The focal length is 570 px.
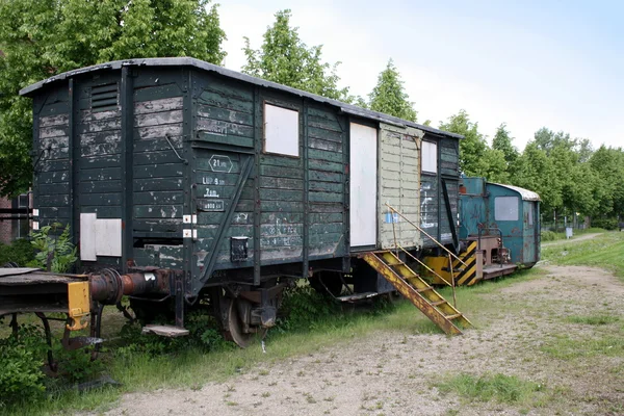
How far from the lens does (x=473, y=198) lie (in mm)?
17219

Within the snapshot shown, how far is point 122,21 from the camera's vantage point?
1359 centimetres

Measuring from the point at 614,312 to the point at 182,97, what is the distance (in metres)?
8.90

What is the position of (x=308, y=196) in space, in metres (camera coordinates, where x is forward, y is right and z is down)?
(8.98, -0.06, -0.19)

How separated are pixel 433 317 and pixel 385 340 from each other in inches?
39.4

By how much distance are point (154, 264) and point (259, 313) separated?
192 centimetres

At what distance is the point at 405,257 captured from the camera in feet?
39.5

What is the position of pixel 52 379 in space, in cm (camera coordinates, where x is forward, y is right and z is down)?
(611, -280, 185)

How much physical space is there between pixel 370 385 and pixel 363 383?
0.38 feet

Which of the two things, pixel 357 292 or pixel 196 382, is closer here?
pixel 196 382

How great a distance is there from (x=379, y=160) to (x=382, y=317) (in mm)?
2995

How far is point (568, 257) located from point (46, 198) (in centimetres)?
2187

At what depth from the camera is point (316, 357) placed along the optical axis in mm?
7816

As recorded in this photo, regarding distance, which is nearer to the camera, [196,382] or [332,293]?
[196,382]

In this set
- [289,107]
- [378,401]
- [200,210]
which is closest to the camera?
[378,401]

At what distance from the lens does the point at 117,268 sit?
7.38 meters

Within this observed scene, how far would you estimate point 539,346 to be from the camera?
8102 millimetres

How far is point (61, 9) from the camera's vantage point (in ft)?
41.9

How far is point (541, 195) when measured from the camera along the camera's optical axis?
124 ft

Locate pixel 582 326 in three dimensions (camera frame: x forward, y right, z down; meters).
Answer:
(9.56, 4.57, 1.99)

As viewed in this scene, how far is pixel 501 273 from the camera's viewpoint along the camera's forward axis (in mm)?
16406

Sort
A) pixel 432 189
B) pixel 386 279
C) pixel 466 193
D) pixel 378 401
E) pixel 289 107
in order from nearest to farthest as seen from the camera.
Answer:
pixel 378 401, pixel 289 107, pixel 386 279, pixel 432 189, pixel 466 193

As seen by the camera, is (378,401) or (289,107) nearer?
(378,401)
